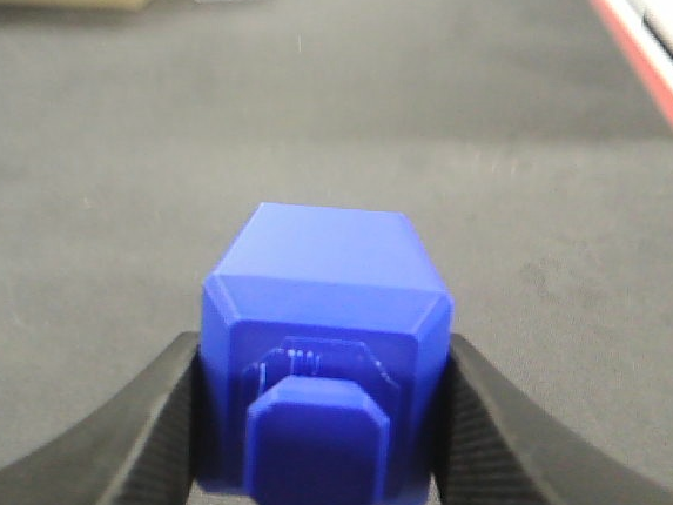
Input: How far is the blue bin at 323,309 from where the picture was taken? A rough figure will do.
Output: It's roughly 10 centimeters from the lens.
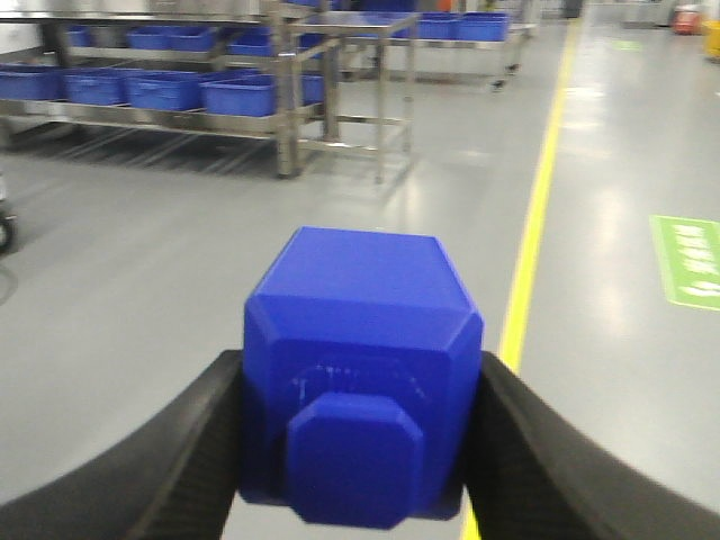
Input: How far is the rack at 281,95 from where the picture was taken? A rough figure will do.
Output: It's roughly 285 centimeters from the lens.
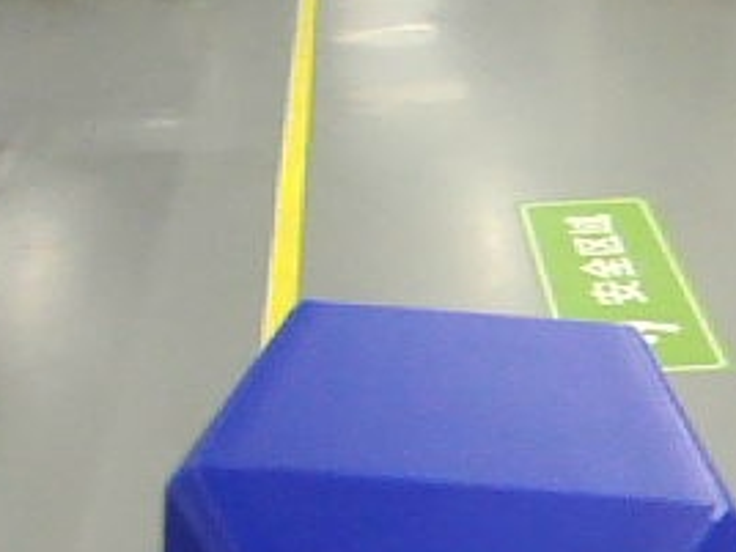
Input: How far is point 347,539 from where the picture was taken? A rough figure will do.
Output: It's roughly 10 centimeters from the lens.
